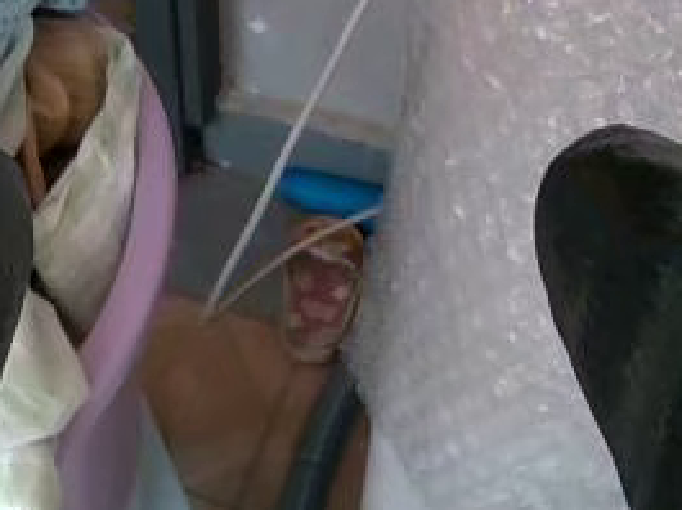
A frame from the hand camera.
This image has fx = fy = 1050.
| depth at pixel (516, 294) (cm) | 31 |
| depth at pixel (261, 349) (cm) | 103 |
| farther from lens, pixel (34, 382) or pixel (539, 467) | pixel (539, 467) |
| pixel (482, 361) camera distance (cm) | 33 |
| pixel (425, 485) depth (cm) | 39 |
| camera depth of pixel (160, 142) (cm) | 34 |
